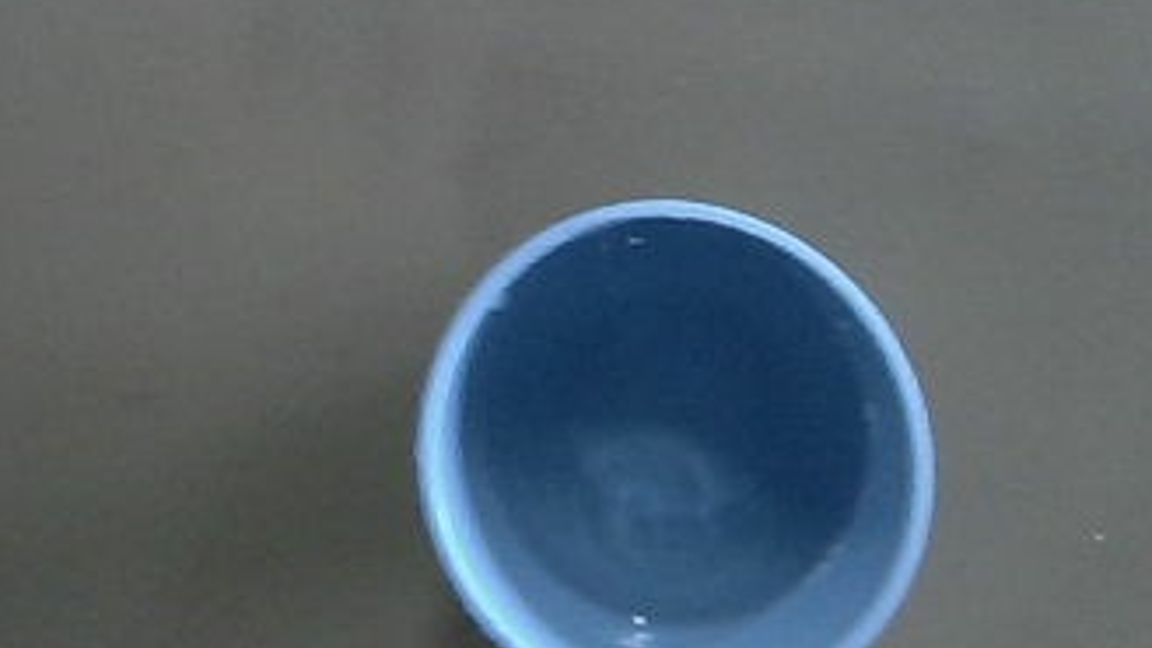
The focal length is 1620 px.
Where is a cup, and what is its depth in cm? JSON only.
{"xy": [674, 415], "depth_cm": 33.8}
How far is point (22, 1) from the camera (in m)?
0.378
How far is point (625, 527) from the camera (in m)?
0.331
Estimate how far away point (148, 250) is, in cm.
36.9
